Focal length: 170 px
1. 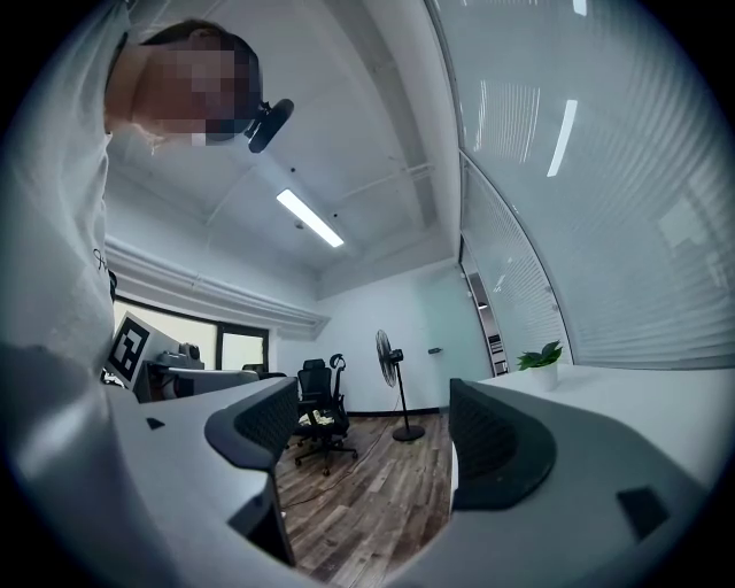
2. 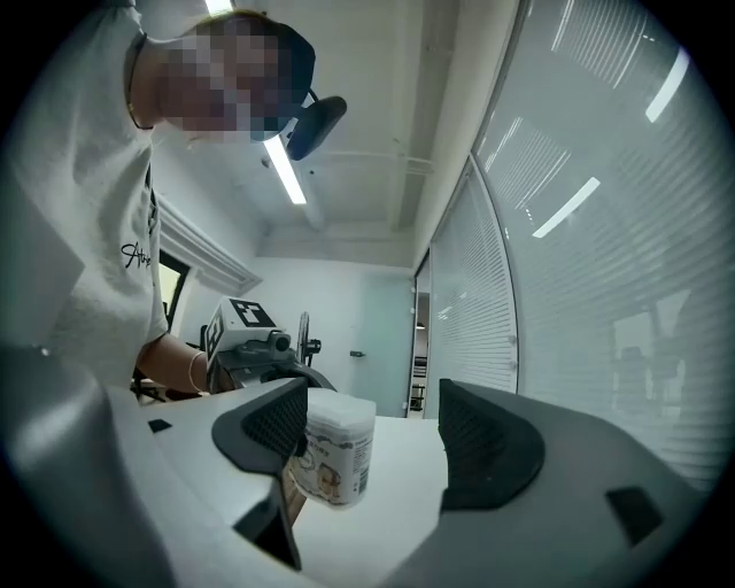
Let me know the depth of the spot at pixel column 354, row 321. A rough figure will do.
approximately 2.5 meters
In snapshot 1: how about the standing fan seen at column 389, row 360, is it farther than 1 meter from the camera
yes
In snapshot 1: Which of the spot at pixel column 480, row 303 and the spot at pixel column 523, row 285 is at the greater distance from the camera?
the spot at pixel column 480, row 303
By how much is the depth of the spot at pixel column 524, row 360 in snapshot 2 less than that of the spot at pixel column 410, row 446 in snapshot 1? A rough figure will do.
1.0 meters
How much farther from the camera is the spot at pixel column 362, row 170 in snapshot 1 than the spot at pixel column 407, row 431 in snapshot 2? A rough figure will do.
1.5 meters
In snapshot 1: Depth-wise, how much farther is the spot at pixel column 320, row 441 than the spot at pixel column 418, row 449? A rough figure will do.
approximately 0.3 meters
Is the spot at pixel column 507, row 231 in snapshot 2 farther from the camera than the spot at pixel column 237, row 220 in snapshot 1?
no
